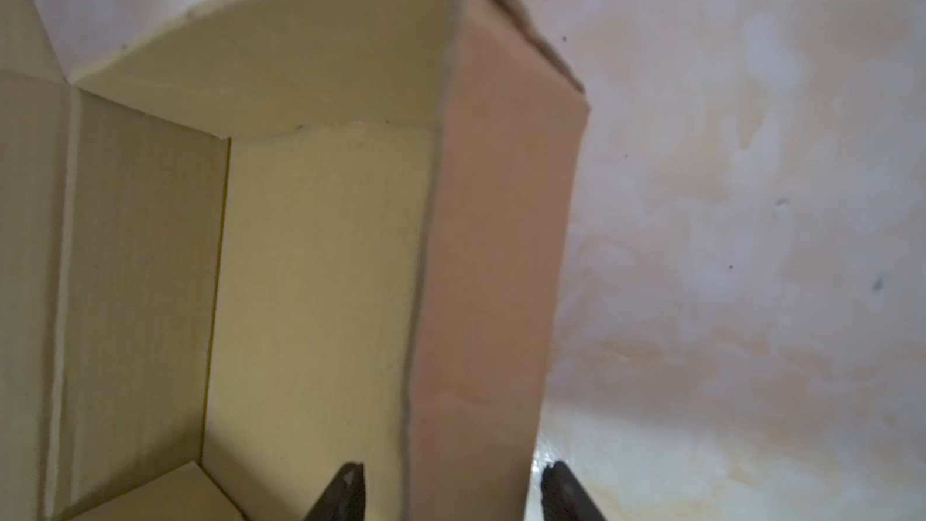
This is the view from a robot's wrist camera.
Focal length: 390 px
How far from the camera would you say the box located at (229, 241) is in meters? -> about 0.171 m
Find the gripper displacement, left-right and up-down in the camera view, that aligns it with the box located at (229, 241). Measure in meters. -> left 0.094 m, up 0.018 m
